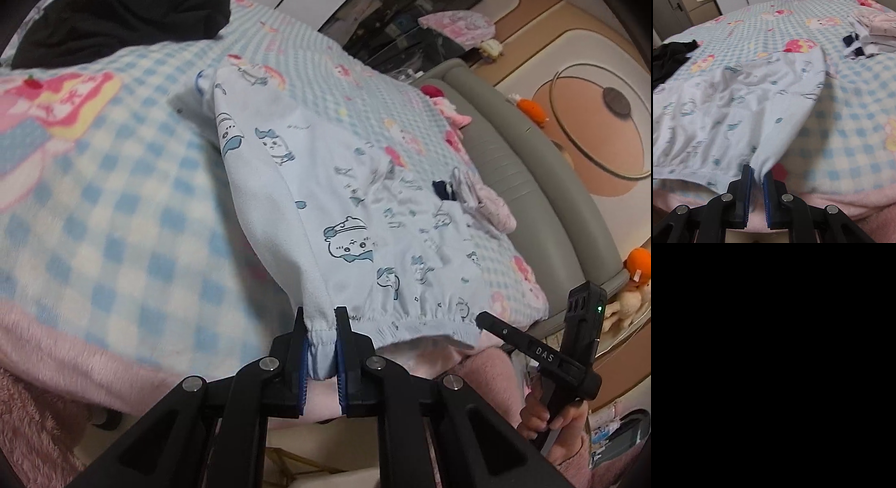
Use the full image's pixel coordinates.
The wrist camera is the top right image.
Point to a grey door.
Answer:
(661,7)

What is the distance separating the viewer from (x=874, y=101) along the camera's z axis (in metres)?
0.208

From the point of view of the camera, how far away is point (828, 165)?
0.553ft

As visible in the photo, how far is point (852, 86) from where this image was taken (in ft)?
0.768

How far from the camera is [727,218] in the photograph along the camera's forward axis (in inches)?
2.40

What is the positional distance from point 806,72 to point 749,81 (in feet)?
0.344

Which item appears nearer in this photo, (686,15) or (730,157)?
(730,157)

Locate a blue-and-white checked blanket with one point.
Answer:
(863,100)

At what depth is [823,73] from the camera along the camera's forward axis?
0.203 meters

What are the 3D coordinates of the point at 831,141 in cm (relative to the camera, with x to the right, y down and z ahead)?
(7.7, 2.5, 18.5)

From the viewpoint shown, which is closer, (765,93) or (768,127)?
(768,127)

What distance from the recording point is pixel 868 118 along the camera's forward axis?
19.3cm

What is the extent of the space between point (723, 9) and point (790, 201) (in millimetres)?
2264

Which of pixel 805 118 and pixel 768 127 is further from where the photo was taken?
pixel 768 127

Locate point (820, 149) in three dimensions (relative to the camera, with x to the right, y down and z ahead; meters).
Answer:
(0.060, 0.035, 0.180)

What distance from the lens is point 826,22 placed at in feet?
1.510

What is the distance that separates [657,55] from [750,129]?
588 mm

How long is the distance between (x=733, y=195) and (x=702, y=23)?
97.37 inches

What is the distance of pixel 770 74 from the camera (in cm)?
26.1
